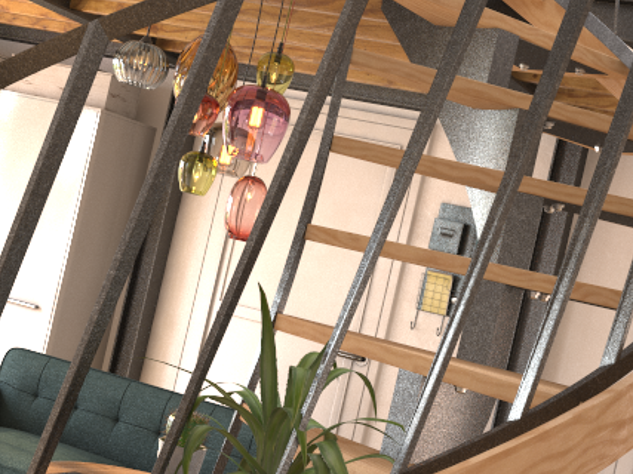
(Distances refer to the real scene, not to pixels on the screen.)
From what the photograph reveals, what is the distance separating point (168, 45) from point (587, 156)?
226cm

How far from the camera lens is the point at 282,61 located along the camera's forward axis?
14.8 ft

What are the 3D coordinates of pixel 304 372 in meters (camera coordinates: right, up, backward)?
(-0.02, -0.23, -2.26)

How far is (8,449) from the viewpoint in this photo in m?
5.34

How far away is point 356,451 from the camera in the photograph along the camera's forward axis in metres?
2.77

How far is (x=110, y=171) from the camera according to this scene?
7216mm

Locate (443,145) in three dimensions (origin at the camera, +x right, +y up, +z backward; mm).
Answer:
(664, 474, -6822)

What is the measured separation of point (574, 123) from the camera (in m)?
3.44

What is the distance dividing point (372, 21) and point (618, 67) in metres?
1.56

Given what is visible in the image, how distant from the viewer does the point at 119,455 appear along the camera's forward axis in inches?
224

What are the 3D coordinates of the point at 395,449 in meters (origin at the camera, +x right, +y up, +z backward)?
(0.17, -0.45, -2.78)

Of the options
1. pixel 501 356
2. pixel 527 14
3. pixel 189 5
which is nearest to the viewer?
pixel 189 5

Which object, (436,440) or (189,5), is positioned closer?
(189,5)

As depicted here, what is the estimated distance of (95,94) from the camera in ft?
23.5

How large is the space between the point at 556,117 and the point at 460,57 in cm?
122

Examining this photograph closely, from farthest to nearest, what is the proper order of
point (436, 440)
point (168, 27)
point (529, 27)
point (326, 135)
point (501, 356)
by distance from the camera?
point (168, 27) > point (529, 27) > point (326, 135) > point (501, 356) > point (436, 440)

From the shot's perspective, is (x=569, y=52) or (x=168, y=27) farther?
(x=168, y=27)

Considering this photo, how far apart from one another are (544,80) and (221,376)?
506 centimetres

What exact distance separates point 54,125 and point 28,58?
14 cm

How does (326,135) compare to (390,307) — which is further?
(390,307)

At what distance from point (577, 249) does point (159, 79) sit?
2431mm

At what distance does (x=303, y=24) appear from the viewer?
5322mm

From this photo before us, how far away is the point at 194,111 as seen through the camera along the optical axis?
87.6 inches
